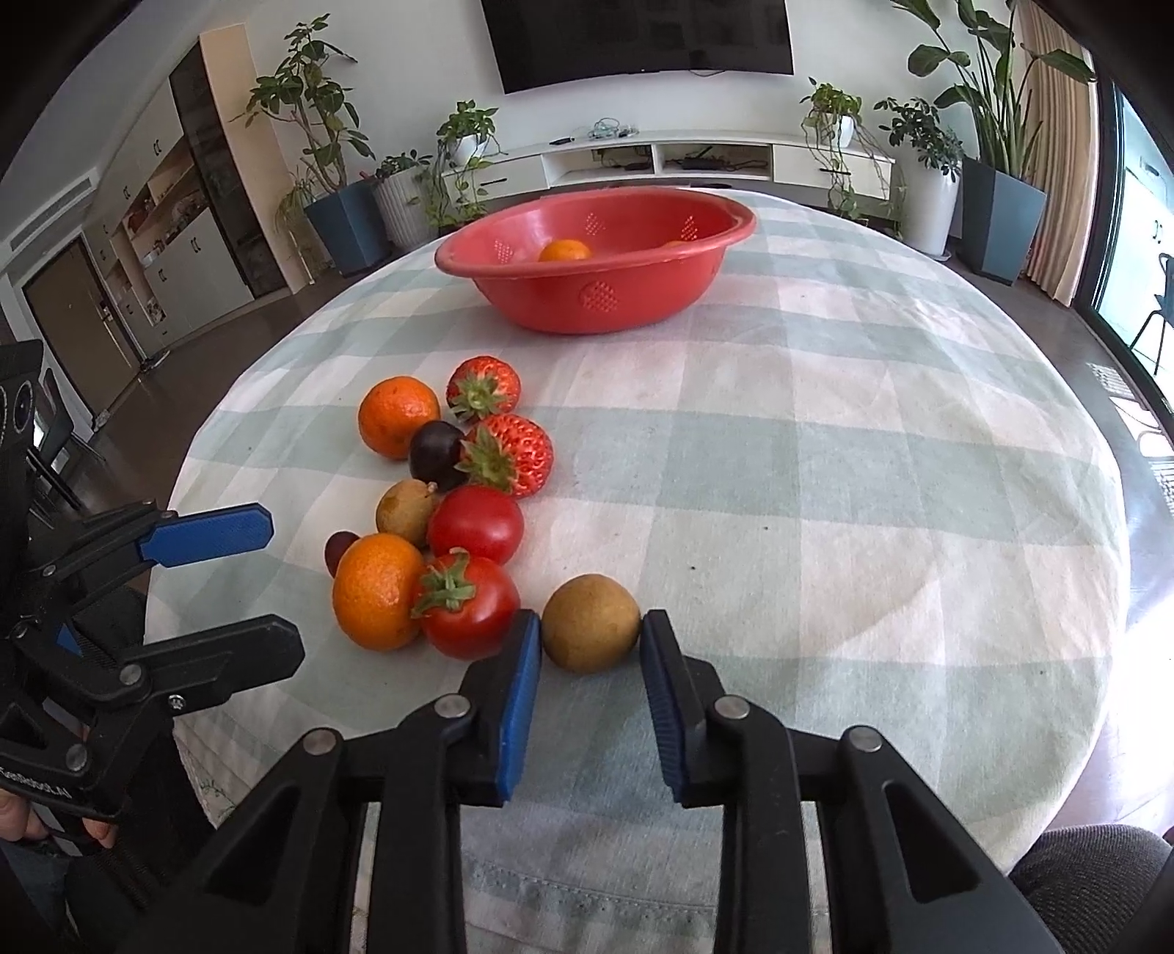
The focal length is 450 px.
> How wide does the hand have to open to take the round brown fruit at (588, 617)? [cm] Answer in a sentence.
The width across the round brown fruit at (588, 617) works out to 2.7cm.
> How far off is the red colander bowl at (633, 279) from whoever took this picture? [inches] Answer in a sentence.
The distance between the lens and the red colander bowl at (633, 279) is 7.5in.
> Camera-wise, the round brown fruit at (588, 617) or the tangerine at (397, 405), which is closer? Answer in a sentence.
Between the round brown fruit at (588, 617) and the tangerine at (397, 405), the one more in the foreground is the round brown fruit.
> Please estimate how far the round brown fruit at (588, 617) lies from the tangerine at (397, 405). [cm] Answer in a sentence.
Taking depth into account, the round brown fruit at (588, 617) and the tangerine at (397, 405) are 12.7cm apart.
